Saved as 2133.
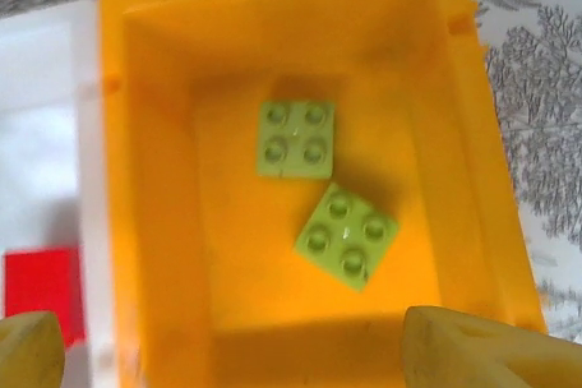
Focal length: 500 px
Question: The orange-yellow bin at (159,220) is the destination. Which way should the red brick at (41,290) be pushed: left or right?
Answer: right

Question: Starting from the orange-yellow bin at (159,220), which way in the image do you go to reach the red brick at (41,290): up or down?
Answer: down

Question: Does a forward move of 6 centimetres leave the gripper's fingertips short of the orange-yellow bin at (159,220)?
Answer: yes

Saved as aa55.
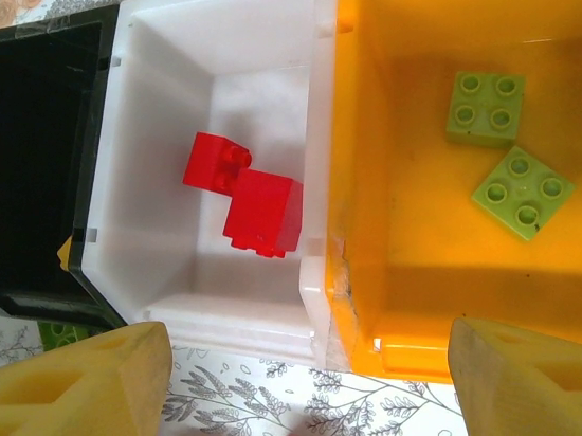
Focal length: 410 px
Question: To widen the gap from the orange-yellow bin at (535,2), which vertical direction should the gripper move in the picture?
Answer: down

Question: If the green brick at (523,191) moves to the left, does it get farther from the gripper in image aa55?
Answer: no

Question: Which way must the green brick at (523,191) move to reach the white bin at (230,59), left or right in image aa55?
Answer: left

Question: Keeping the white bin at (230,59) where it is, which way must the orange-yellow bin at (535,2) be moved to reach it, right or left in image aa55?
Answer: left

